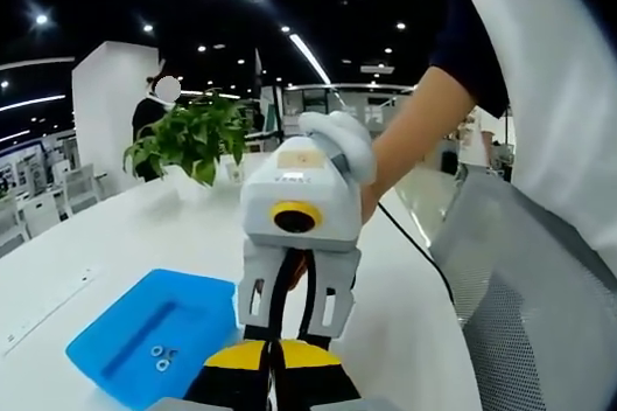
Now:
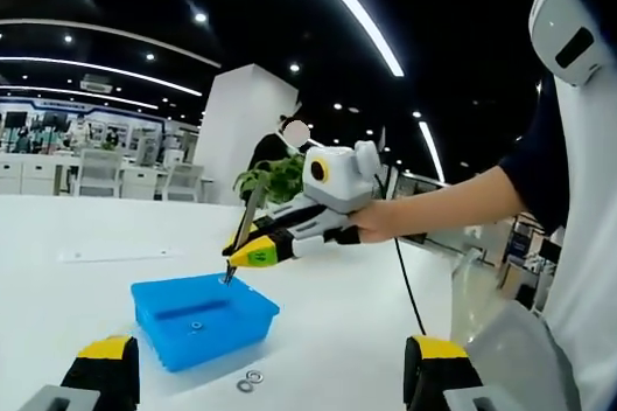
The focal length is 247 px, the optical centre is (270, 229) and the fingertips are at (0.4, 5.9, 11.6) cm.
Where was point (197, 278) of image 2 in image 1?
[130, 292]
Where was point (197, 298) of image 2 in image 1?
[140, 317]
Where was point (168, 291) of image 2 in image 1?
[108, 328]
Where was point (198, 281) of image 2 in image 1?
[133, 296]
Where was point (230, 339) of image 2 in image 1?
[205, 345]
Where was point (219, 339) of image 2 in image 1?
[194, 352]
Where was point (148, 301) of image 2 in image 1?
[94, 356]
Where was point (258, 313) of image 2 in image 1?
[216, 300]
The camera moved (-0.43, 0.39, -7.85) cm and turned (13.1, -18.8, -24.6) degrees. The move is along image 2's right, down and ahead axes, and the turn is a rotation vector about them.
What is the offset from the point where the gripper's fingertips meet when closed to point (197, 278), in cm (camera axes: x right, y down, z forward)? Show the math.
Match in image 1: (130, 292)
Lens distortion: too large to triangulate
Depth by eye ~ 34.7 cm
Right of the camera ~ -10.6 cm
Down from the camera ~ 7.2 cm
From the fingertips = (right, down, depth) - fingertips = (-10.6, 7.2, 34.7) - (0.4, 5.9, 11.6) = (-11.0, 1.3, 23.1) cm
Would closing now pinch that exact spot? no
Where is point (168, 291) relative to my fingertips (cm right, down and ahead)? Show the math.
Match in image 1: (108, 328)
Lens distortion: too large to triangulate
Depth by eye ~ 31.3 cm
Right of the camera ~ -14.0 cm
Down from the camera ~ 8.5 cm
From the fingertips = (right, down, depth) - fingertips = (-14.0, 8.5, 31.3) - (0.4, 5.9, 11.6) = (-14.4, 2.6, 19.7) cm
Would closing now pinch that exact spot? no
